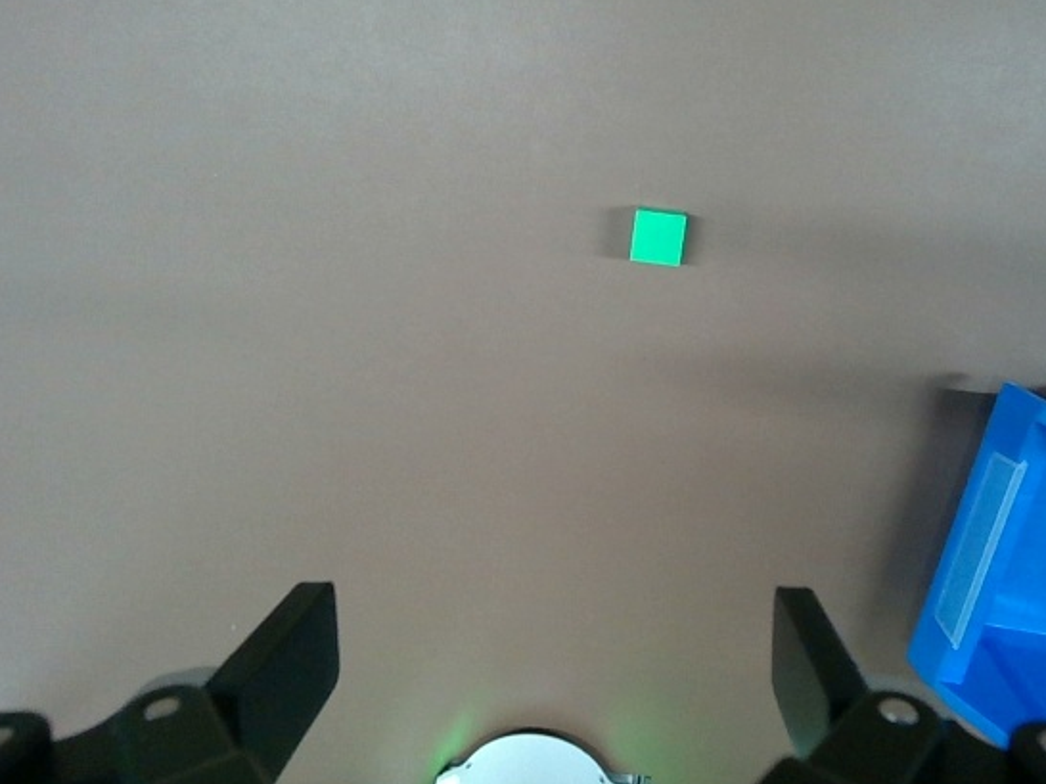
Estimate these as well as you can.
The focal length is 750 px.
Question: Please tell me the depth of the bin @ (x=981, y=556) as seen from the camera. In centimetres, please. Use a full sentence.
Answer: In this image, the depth of the bin @ (x=981, y=556) is roughly 53.9 centimetres.

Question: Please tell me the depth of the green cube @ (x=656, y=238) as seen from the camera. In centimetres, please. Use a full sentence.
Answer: In this image, the depth of the green cube @ (x=656, y=238) is roughly 52.2 centimetres.

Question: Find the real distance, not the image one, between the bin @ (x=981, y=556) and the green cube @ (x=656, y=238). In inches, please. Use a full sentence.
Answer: A straight line from the bin @ (x=981, y=556) to the green cube @ (x=656, y=238) would be 13.1 inches long.

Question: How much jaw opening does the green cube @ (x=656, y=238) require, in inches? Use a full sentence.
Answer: Measured across, the green cube @ (x=656, y=238) comes to 1.5 inches.

